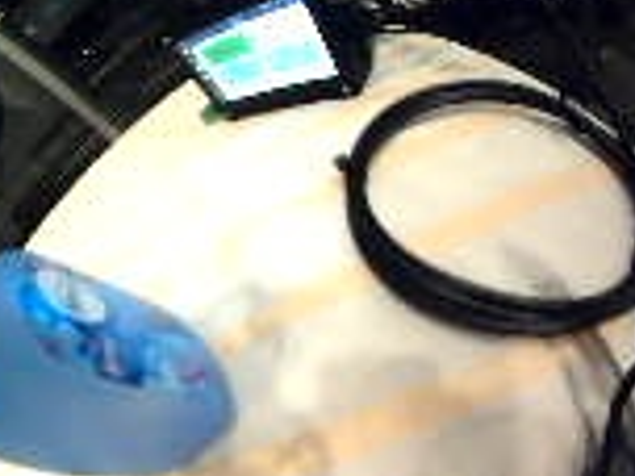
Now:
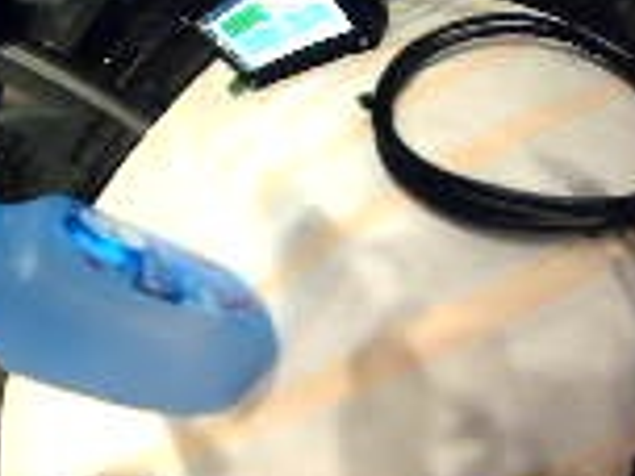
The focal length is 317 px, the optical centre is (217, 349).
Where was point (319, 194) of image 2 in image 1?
[284, 254]
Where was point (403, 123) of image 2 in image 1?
[375, 193]
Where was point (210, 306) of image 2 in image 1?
[171, 382]
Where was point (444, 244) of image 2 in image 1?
[403, 329]
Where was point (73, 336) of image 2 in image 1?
[30, 420]
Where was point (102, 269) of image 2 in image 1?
[61, 354]
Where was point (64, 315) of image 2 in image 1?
[22, 401]
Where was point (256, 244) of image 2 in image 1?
[217, 301]
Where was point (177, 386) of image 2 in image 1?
[134, 458]
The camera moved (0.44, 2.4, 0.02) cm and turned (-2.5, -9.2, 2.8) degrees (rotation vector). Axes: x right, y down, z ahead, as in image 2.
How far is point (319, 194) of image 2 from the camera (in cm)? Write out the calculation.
Match in image 1: (284, 254)
Lens distortion: too large to triangulate
Depth ≈ 15.7 cm
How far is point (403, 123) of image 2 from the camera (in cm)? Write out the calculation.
Match in image 1: (375, 193)
Lens distortion: too large to triangulate
Depth ≈ 12.4 cm
